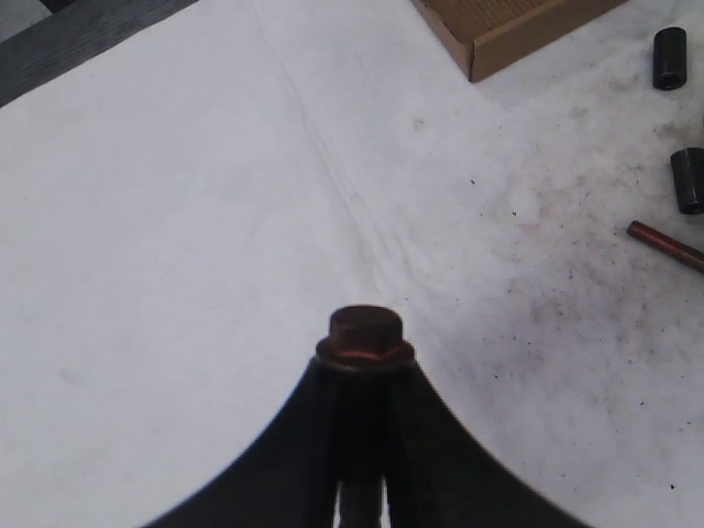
From where this photo was taken, how far away is the bolt at (363, 336)? In centimetres, please. Answer in a sentence.
Answer:
That's 10.3 cm.
Which one's further back, the surface at (573, 198) or the surface at (98, 201)? Answer in a sentence.
Answer:
That's the surface at (98, 201).
how far past the surface at (20, 393) is the surface at (119, 42), depth-wise
In centimetres, please. Tell me briefly.
Answer:
Close to 9.2 cm.
Give the depth of the surface at (7, 399) relative to the camera. In centimetres, please. Answer in a sentence.
Answer:
The surface at (7, 399) sits about 35.2 cm away.
